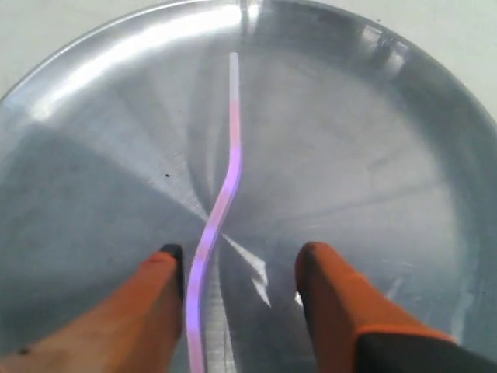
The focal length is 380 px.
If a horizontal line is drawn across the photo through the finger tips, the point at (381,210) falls above it.
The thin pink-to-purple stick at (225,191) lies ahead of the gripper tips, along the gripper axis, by 61 mm.
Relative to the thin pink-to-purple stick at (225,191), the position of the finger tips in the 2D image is lower.
